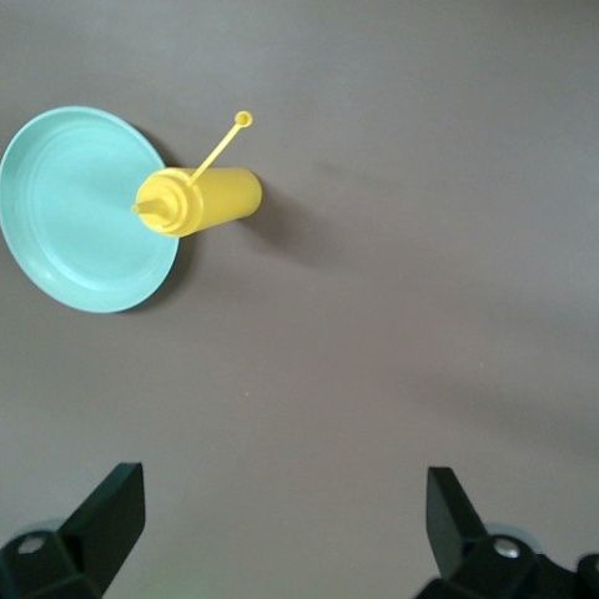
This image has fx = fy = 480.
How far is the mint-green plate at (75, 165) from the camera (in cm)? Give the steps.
True span ~ 19.8 cm
Edge pixels: (67, 108), (101, 312)
Apparent span = sqrt((101 - 67)**2 + (312 - 108)**2) = 207 px
Distance = focal length * true span / apparent span = 480 * 19.8 / 207 = 45.9 cm
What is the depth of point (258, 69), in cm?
42.8
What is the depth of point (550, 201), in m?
0.412
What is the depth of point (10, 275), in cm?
53.4
